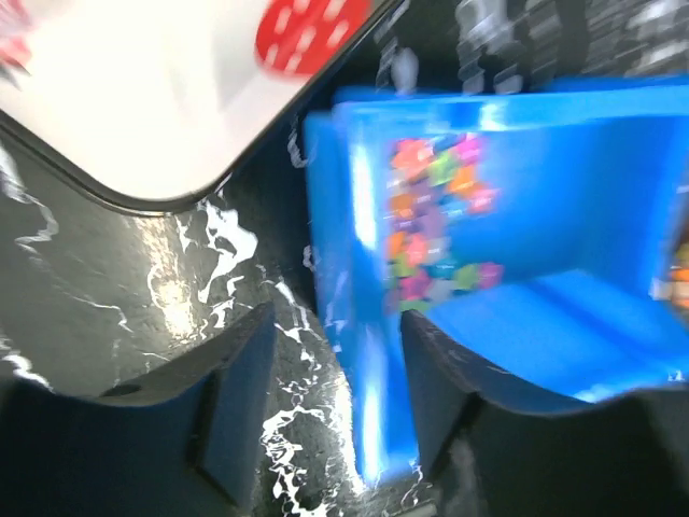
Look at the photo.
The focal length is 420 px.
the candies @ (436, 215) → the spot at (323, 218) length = 0.086 m
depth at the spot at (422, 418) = 0.107 m
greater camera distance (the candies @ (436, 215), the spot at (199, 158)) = the candies @ (436, 215)
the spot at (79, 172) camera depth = 0.184 m
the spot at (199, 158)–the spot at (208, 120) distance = 0.018 m
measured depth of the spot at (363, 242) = 0.137 m
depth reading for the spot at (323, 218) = 0.211 m
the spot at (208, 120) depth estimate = 0.196 m
